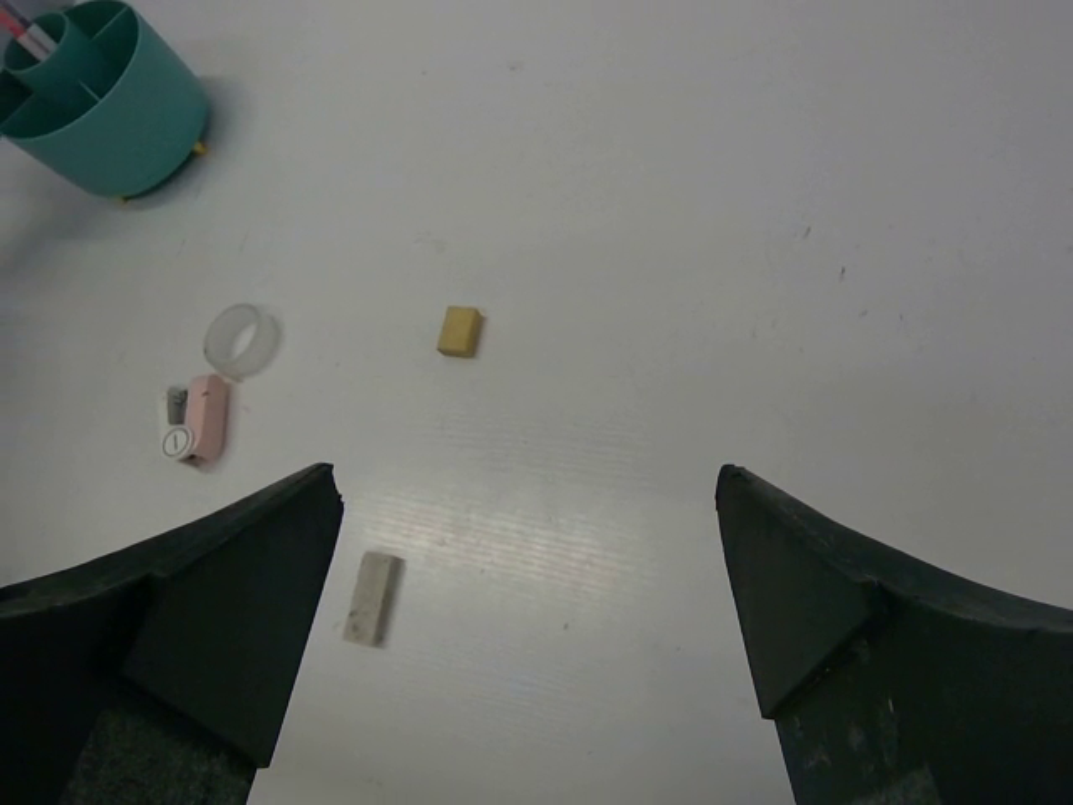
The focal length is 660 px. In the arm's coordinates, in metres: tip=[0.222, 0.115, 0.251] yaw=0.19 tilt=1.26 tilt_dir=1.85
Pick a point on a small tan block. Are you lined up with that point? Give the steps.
Small tan block: pixel (460, 334)
Where the gripper would land if lowered vertically: (662, 585)
Offset right in the image ≈ -0.122 m
Offset up in the image ≈ 0.164 m
Image right, in the arm's axes = (cos(yaw), sin(yaw)) = (cos(0.19), sin(0.19)) = (0.982, 0.189)
Image up, in the arm's axes = (-sin(yaw), cos(yaw)) = (-0.189, 0.982)
Move = offset right · image right + offset up · image up = -0.122 · (0.982, 0.189) + 0.164 · (-0.189, 0.982) = (-0.151, 0.138) m
Goal = tip + move = (0.222, 0.115) + (-0.151, 0.138) = (0.071, 0.253) m
Distance to move = √((-0.151)² + 0.138²) = 0.205 m
Lined up (within 0.02 m)? 0.205 ≥ 0.02, so no
